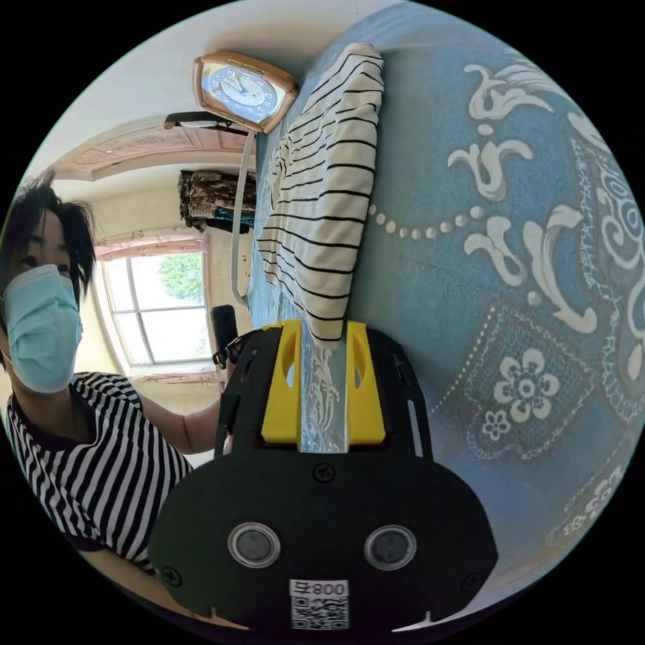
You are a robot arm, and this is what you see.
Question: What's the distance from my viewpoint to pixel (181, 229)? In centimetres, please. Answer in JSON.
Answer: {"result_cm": 229.3}

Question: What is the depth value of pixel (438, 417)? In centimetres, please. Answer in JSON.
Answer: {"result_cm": 12.6}

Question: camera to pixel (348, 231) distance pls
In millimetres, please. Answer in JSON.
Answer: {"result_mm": 169}

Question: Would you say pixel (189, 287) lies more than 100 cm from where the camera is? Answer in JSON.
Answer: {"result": true}

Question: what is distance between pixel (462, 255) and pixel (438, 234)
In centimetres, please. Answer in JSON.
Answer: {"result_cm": 2.6}

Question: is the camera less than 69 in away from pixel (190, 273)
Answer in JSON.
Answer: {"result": false}

